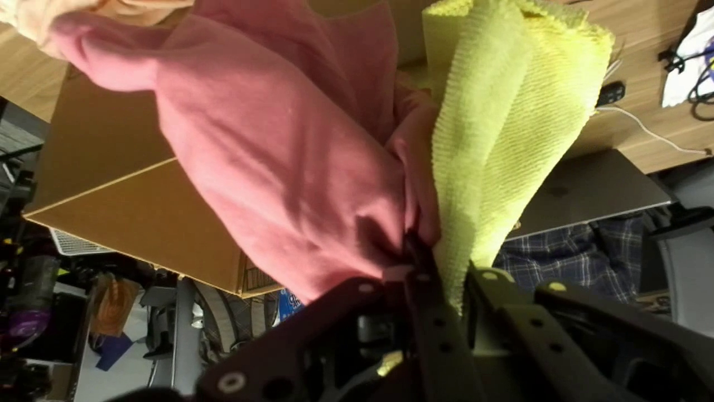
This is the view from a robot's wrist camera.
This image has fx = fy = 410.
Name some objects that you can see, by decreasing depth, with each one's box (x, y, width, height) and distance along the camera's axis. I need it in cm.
gray office chair: [646, 162, 68, 175]; 157.6 cm
black key fob: [596, 82, 29, 25]; 71.2 cm
black cable: [658, 49, 56, 73]; 66.8 cm
cardboard box: [25, 68, 256, 229]; 37.8 cm

